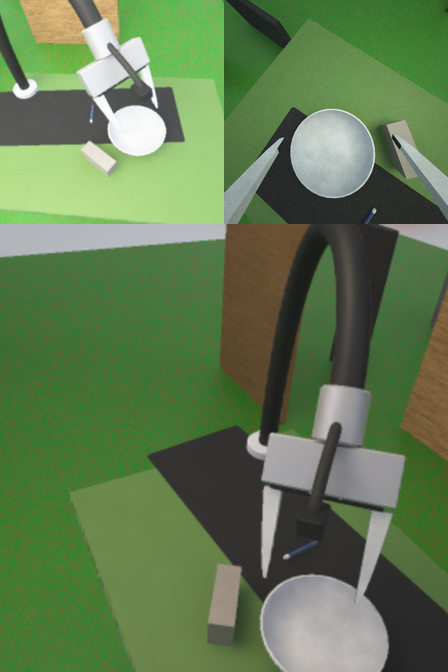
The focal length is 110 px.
[INFO] straight-line distance the bowl at (332, 153) to the block at (393, 149): 138 mm
[INFO] sensor-to-point (400, 220) distance: 236 mm
[INFO] the block at (393, 149) distance from viewpoint: 222 mm
[INFO] the bowl at (332, 153) depth: 270 mm
[INFO] more distant of point (292, 38) / point (288, 206): point (292, 38)
[INFO] point (257, 108) range from camera: 320 mm
[INFO] point (376, 25) depth: 1033 mm
[INFO] point (281, 121) distance from viewpoint: 304 mm
